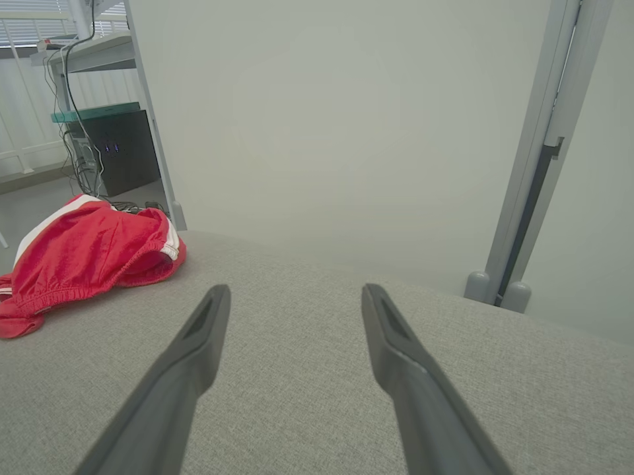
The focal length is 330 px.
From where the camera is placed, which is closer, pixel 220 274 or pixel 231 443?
pixel 231 443

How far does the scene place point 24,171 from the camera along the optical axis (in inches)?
100.13

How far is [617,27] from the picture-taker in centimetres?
45.8

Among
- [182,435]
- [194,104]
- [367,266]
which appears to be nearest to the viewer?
[182,435]

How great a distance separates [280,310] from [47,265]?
0.28 m

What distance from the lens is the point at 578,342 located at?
1.095ft

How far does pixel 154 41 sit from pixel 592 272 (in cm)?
113.5

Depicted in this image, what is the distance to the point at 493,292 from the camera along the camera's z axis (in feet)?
2.25

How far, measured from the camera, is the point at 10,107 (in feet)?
7.88

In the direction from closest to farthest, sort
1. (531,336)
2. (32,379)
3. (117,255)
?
(32,379) → (531,336) → (117,255)

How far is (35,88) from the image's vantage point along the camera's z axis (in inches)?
99.39

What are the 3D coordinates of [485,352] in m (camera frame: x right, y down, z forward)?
(0.154, 0.107, 0.304)

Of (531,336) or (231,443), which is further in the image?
(531,336)

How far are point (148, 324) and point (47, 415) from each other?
0.12 m

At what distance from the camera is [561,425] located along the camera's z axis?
0.766 feet

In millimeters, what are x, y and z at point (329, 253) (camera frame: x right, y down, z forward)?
(31, 42, 859)

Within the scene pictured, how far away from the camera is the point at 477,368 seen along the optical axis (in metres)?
0.28

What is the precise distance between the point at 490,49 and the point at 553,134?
0.538 feet

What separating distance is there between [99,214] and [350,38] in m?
0.54

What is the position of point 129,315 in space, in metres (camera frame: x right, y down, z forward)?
(-0.217, 0.090, 0.353)

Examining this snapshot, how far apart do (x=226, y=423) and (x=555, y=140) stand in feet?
2.00

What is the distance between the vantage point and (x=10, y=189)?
96.49 inches

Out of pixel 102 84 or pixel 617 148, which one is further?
pixel 102 84
